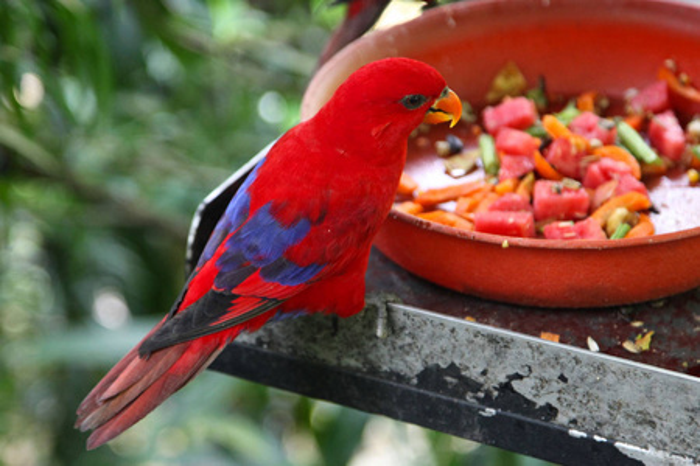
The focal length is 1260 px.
### what's the real distance the green vegetable piece located at (x=637, y=143) to the watermelon chunk located at (x=506, y=222)
Approx. 13.0 cm

### Find the true width of the green vegetable piece located at (x=637, y=143).
Approx. 1.0 cm

### how long the watermelon chunk located at (x=506, y=222) in real life
Approx. 3.4 cm

